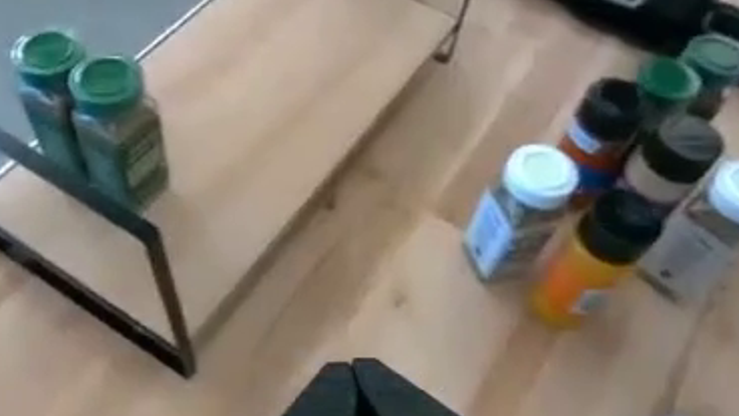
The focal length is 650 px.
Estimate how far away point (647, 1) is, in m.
0.644
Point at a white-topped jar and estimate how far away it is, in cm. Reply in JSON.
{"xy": [523, 208], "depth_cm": 42.3}
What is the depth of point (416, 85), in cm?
60.9
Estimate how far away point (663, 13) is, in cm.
63.4
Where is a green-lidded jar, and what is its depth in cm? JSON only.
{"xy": [115, 111], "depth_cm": 38.5}
